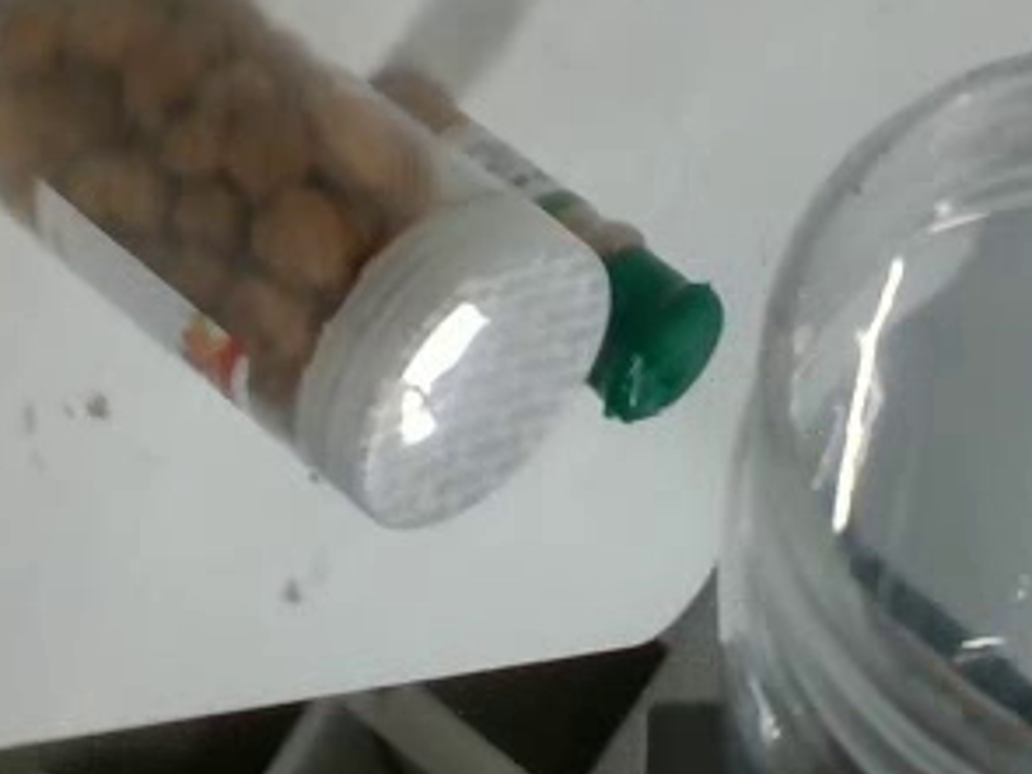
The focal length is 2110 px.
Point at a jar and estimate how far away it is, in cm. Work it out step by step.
Pixel: (355, 285)
Edge pixels: (161, 338), (365, 89)
Apparent size = √((365 - 161)² + (338 - 89)²) = 322 px
True size ≈ 6.0 cm
Depth = focal length · true size / apparent size = 2110 · 6.0 / 322 = 39.3 cm
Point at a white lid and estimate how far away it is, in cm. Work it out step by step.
Pixel: (467, 334)
Edge pixels: (348, 489), (554, 224)
Apparent size = √((554 - 348)² + (489 - 224)²) = 336 px
True size ≈ 6.0 cm
Depth = focal length · true size / apparent size = 2110 · 6.0 / 336 = 37.7 cm
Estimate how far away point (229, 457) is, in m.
0.559
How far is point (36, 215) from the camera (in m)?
0.408
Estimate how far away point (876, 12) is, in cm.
69.1
